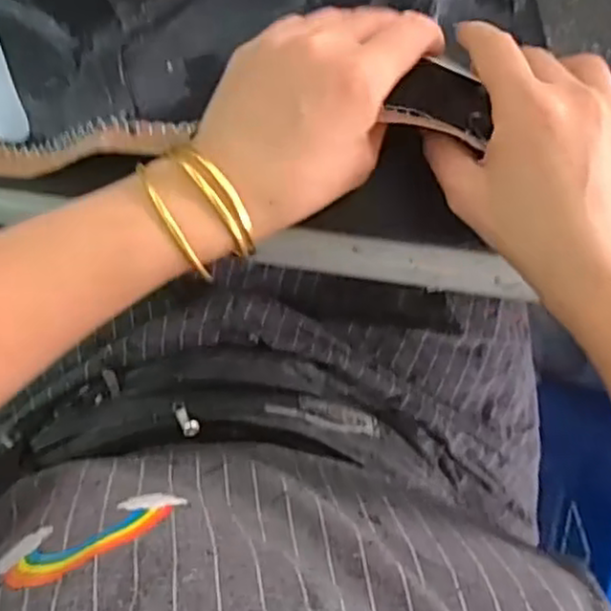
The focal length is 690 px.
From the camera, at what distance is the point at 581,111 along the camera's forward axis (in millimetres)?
270

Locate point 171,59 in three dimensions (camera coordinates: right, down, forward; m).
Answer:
(-0.068, -0.124, 0.337)

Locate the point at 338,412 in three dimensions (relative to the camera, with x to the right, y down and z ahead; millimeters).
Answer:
(20, 65, 445)

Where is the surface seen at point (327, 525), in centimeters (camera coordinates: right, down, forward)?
(0.8, 8.1, 26.9)

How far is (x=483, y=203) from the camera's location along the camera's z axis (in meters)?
0.291

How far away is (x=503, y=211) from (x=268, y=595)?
0.173 meters

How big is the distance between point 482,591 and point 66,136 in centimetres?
26.5

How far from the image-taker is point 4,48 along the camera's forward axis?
1.120ft

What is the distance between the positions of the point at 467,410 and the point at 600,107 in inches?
10.43

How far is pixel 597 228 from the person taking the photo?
270 millimetres

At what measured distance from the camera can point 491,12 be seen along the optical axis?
1.157 feet

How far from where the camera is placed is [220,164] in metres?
0.268

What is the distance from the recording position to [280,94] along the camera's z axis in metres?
0.264

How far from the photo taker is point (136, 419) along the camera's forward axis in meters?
0.423

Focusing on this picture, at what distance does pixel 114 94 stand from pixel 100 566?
0.691 feet

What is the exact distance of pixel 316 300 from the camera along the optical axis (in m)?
0.492

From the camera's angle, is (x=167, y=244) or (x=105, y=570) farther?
(x=167, y=244)

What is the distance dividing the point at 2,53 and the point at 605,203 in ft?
0.972

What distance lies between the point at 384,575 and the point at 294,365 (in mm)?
229
